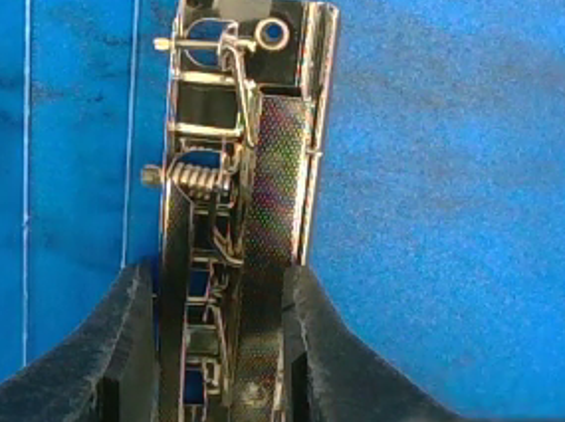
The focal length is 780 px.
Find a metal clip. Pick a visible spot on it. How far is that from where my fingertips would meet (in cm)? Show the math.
Where the fingertips would meet: at (229, 284), depth ≈ 14.9 cm
Metal clip: at (250, 56), depth ≈ 13.7 cm
Ahead = object depth − fingertip depth = 13.7 − 14.9 = -1.2 cm
Right of the fingertips ≈ 0.4 cm
Down from the fingertips ≈ -4.2 cm
Straight-line distance = √(ahead² + right² + down²) = √((-1.2)² + 0.4² + (-4.2)²) = 4.4 cm
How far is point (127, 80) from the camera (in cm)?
14.2
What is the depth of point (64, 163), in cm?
14.6
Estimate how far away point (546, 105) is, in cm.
15.0
